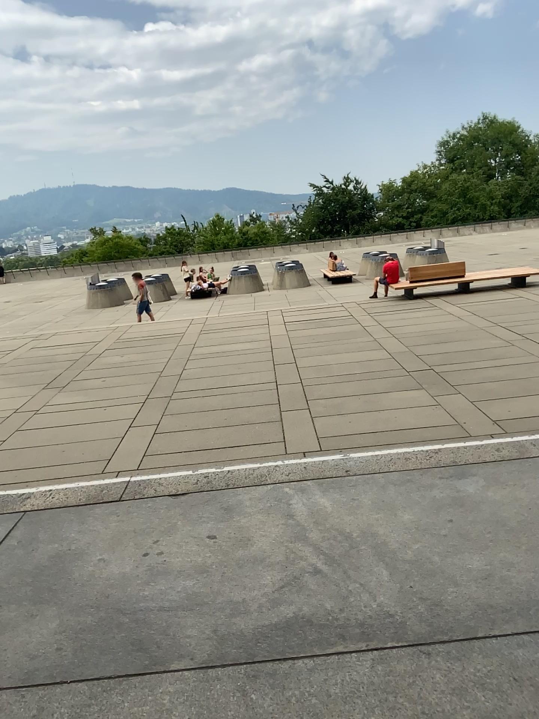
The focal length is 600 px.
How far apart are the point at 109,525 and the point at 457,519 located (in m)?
1.71

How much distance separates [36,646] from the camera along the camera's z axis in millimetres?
2176

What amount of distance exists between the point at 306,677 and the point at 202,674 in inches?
13.6

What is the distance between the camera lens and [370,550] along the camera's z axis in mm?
2574

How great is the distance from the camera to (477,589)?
223cm

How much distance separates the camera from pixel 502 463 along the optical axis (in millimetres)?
3367

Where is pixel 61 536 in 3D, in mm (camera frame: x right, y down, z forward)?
(-1041, 893, 2975)

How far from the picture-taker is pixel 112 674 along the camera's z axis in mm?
2000

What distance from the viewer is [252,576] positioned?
248cm

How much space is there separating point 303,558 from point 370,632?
54cm

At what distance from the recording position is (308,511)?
9.80 feet

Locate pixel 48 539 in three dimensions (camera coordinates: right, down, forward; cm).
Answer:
(-111, 90, 296)

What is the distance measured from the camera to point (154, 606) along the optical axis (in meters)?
2.34

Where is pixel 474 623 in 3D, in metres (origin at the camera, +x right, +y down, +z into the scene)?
(0.70, 0.92, 2.06)

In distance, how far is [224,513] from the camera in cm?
306
